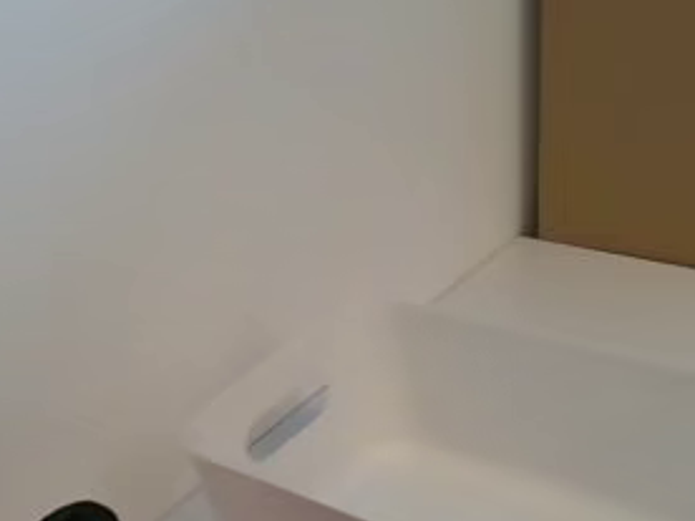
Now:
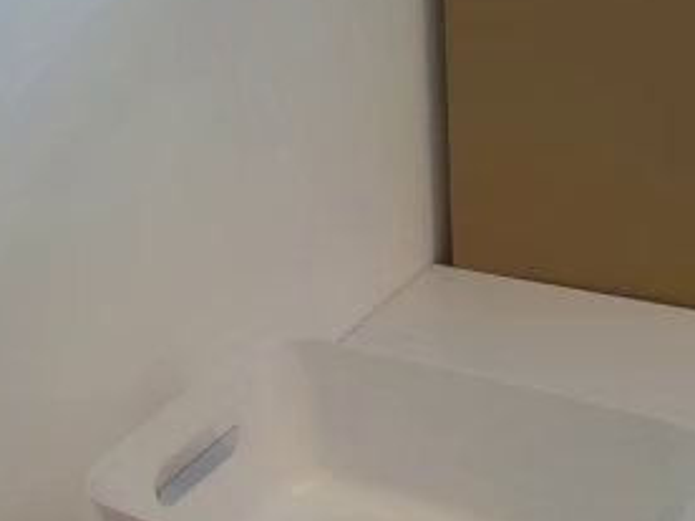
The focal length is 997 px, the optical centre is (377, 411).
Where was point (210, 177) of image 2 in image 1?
[305, 139]
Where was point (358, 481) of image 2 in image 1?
[444, 446]
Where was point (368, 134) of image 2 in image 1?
[460, 101]
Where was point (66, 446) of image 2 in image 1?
[159, 401]
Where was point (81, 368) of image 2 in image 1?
[176, 324]
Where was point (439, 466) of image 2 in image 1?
[526, 433]
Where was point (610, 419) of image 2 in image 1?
out of view
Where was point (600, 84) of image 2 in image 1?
out of view
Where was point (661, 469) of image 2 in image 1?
out of view
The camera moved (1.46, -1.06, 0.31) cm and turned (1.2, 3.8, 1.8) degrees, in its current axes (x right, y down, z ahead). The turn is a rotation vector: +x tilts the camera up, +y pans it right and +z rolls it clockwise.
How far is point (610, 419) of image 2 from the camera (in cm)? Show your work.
In image 1: out of view, so can't triangulate
Depth ≈ 55.8 cm
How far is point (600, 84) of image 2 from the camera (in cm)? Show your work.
In image 1: out of view, so can't triangulate
Depth ≈ 83.4 cm
